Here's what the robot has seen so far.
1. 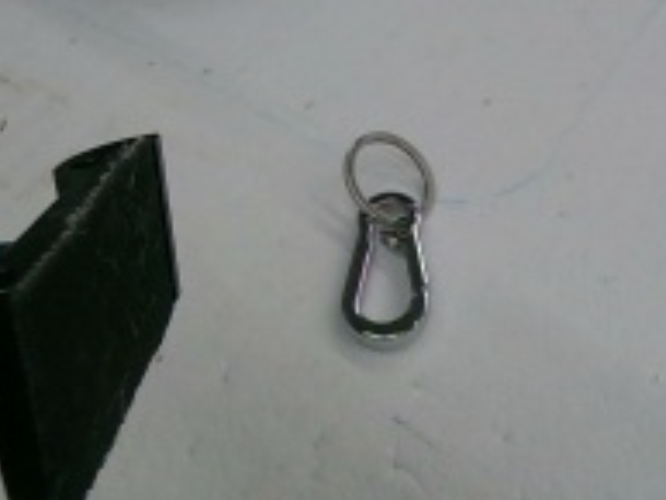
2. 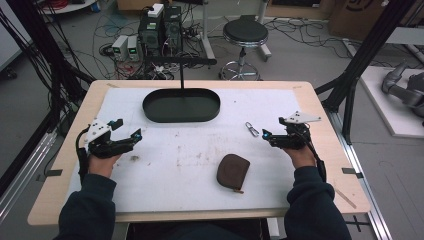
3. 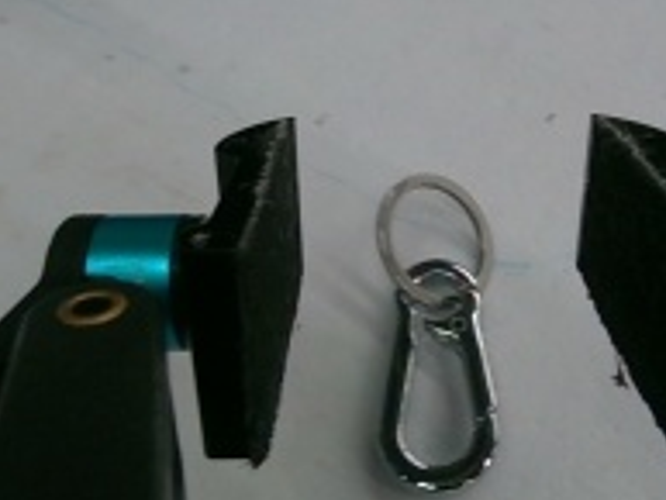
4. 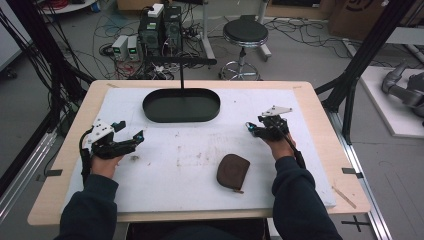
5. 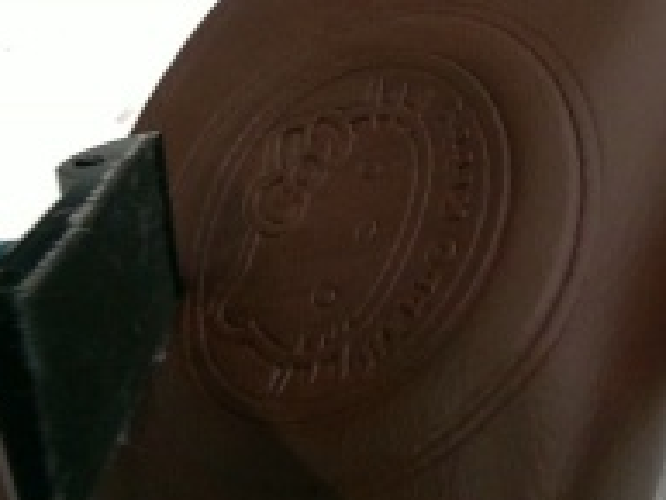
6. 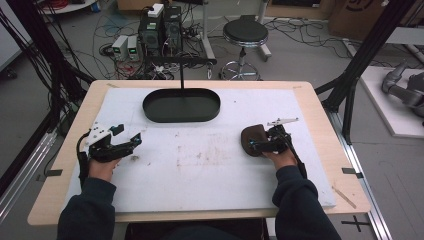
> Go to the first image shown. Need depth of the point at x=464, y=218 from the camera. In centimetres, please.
21.7 centimetres.
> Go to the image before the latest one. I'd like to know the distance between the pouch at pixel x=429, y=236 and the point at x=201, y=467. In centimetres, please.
3.9 centimetres.
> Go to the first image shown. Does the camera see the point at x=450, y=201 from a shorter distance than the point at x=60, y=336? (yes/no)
No.
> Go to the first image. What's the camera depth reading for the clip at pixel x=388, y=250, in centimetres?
20.9 centimetres.
